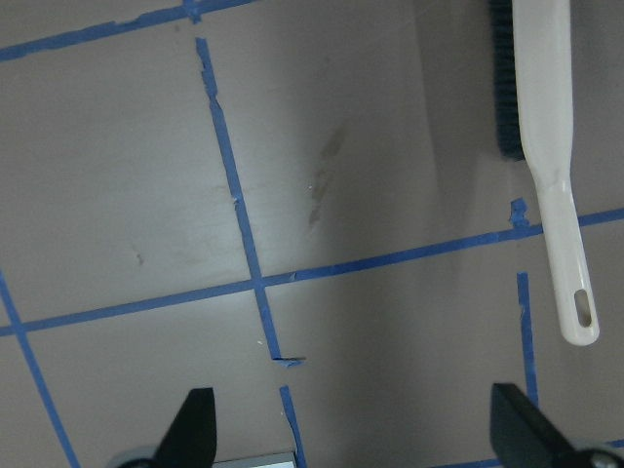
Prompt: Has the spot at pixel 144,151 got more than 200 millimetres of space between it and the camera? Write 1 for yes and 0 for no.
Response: 1

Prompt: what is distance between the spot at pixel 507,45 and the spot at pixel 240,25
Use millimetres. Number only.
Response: 214

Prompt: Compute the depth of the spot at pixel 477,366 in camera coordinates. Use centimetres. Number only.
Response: 44.2

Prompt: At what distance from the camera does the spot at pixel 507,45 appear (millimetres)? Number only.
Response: 361

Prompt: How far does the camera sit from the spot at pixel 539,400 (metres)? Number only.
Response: 0.451

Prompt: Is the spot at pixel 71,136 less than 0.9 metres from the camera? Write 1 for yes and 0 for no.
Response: 1

